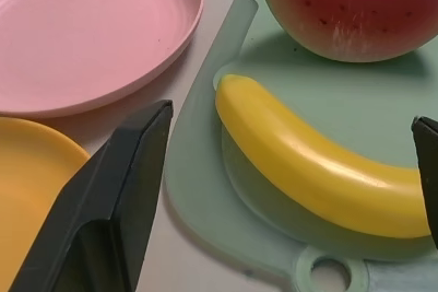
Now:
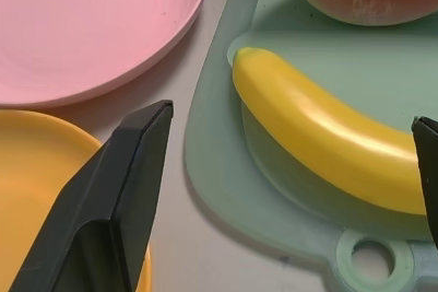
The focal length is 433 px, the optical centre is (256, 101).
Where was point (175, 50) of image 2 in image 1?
[166, 74]
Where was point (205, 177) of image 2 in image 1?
[182, 192]
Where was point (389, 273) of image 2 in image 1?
[345, 290]
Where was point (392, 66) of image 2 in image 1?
[366, 99]
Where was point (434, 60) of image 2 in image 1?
[405, 97]
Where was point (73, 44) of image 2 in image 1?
[72, 62]
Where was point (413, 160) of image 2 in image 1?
[373, 182]
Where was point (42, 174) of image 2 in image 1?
[29, 179]
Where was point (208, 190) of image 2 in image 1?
[183, 204]
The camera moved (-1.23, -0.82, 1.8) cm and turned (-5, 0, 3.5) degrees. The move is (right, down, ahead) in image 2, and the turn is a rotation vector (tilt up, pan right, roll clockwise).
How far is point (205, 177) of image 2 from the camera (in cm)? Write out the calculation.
Same point in image 1: (182, 192)
Lens distortion: small
Without the rotation = (182, 192) rotated by (5, 0, -3.5) degrees = (188, 157)
Shift in y = 157 - 177 = -20 px
Pixels from centre = 157 - 101 = 56 px
Depth = (focal length × move down - pixels from centre × move ahead) / shift = (433 × (-0.82) - 56 × 1.8) / (-20) = (-355.06 - 100.8) / (-20) = -455.86 / (-20) = 22.8 cm
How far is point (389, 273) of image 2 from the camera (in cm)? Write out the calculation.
Same point in image 1: (345, 290)
Lens distortion: small
Without the rotation = (345, 290) rotated by (5, 0, -3.5) degrees = (352, 241)
Shift in x = 352 - 389 = -37 px
Pixels from centre = 352 - 256 = 96 px
Depth = (focal length × move right - pixels from centre × move ahead) / shift = (433 × (-1.23) - 96 × 1.8) / (-37) = (-532.59 - 172.8) / (-37) = -705.39 / (-37) = 19.1 cm
